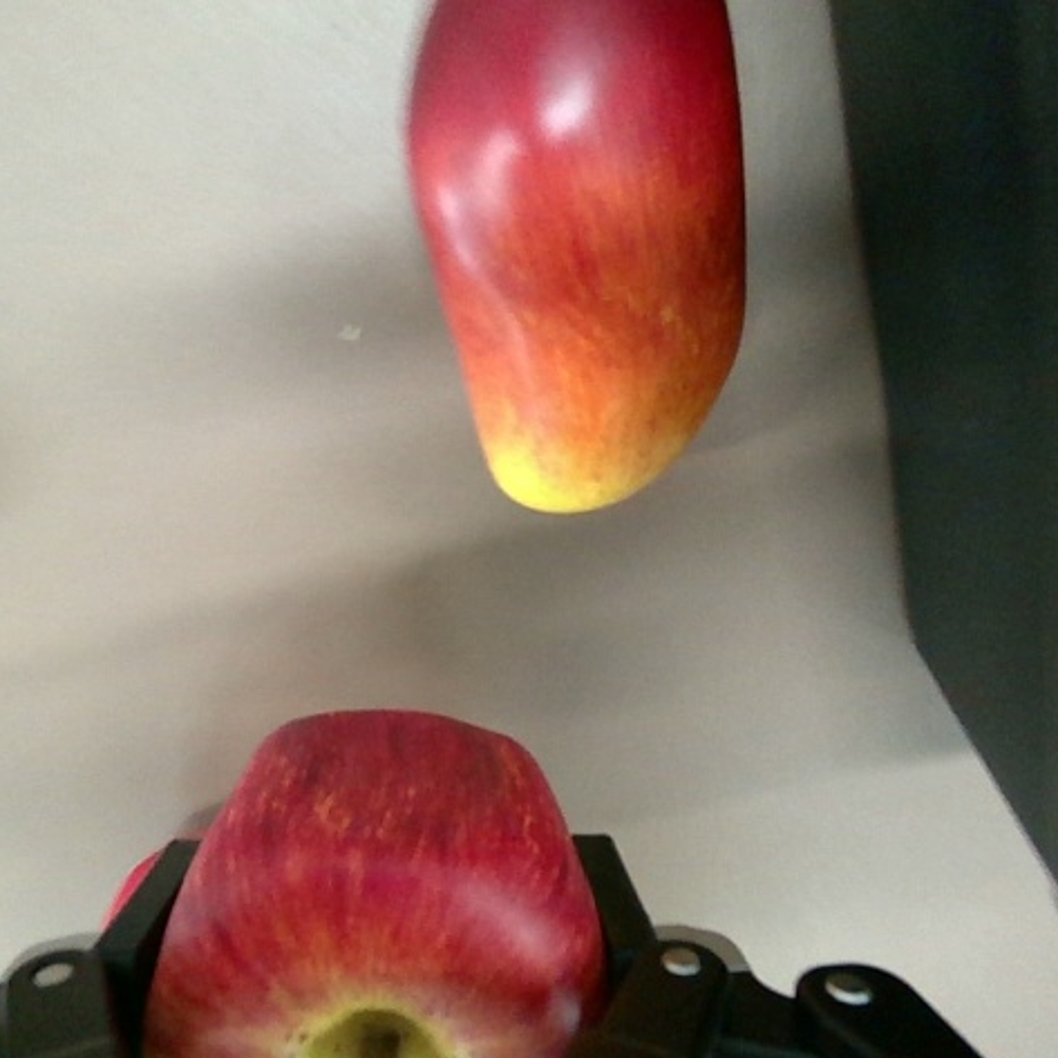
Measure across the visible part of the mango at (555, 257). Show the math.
Physical size ≈ 5.9 cm
Edge pixels: (430, 257), (743, 257)
Size in the image = 743 − 430 = 313 px
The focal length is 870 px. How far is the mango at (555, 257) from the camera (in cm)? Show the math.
Depth = focal length × physical size ÷ size in the image = 870 × 5.9 ÷ 313 = 16.4 cm
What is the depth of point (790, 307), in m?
0.210
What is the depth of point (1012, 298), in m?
0.132
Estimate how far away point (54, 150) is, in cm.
19.9
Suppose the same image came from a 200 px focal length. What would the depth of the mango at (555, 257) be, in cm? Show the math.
Depth = focal length × physical size ÷ size in the image = 200 × 5.9 ÷ 313 = 3.8 cm
